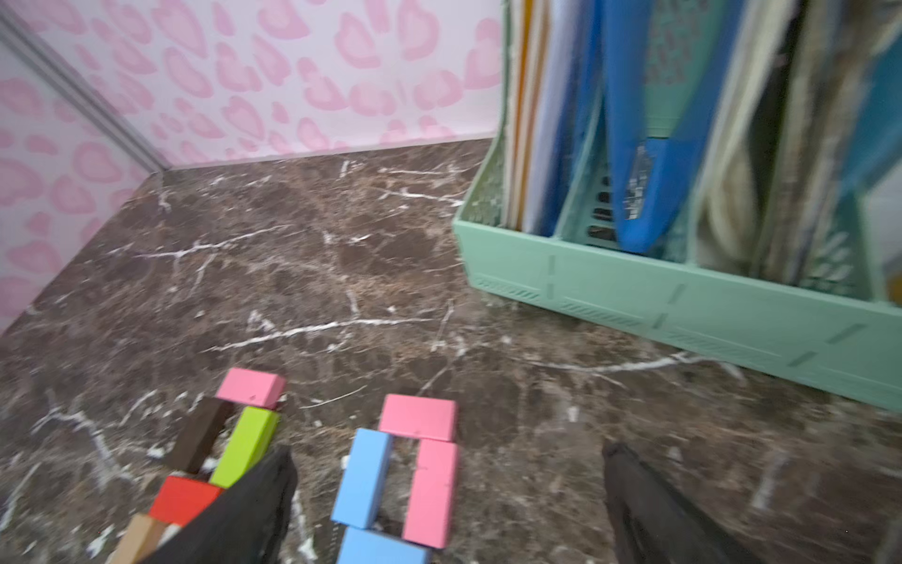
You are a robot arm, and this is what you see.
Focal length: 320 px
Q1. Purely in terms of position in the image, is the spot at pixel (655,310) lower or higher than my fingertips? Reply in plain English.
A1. In the image, the spot at pixel (655,310) appears higher than the fingertips.

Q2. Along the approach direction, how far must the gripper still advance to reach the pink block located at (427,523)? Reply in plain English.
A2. Still 0.064 m.

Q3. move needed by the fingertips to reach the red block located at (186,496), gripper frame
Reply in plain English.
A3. 0.223 m to the left, 0.182 m down and 0.099 m forward to get there.

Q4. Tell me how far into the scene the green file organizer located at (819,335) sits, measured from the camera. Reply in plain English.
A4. It's about 0.183 m away.

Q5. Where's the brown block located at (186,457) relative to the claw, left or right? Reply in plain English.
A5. I'm going with left.

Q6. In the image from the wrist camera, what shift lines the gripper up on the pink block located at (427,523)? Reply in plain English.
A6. About 0.015 m to the left and 0.149 m down.

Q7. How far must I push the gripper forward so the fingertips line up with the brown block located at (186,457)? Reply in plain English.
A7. Approximately 0.126 m.

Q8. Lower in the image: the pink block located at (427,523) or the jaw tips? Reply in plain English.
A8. The pink block located at (427,523) is lower in the image.

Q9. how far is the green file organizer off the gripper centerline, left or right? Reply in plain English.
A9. 0.215 m to the right, more or less.

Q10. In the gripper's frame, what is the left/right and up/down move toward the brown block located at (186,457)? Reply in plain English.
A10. The alignment correction needed for the brown block located at (186,457) in the gripper frame is 0.239 m to the left and 0.172 m down.

